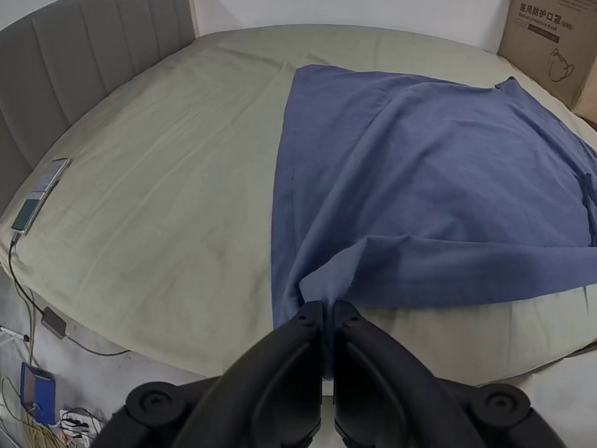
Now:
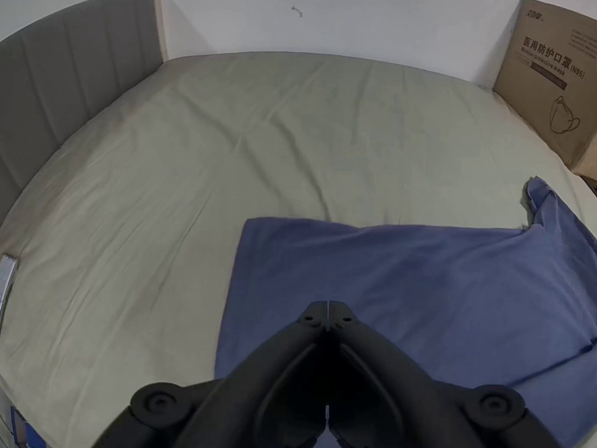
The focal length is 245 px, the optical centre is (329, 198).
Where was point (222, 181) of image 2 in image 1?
[275, 83]
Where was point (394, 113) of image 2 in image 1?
[406, 56]
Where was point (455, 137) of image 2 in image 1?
[459, 71]
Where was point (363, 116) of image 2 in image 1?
[381, 55]
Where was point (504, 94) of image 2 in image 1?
[508, 56]
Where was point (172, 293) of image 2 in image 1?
[239, 134]
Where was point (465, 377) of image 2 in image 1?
[490, 189]
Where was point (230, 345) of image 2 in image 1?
[290, 155]
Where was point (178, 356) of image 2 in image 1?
[242, 167]
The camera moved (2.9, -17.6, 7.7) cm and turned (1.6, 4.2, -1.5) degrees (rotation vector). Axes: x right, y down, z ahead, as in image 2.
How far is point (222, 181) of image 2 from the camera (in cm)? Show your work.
Same point in image 1: (275, 83)
Lens distortion: too large to triangulate
Depth by eye ~ 32.7 cm
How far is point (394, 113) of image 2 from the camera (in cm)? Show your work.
Same point in image 1: (406, 56)
Lens distortion: too large to triangulate
Depth by eye ~ 52.7 cm
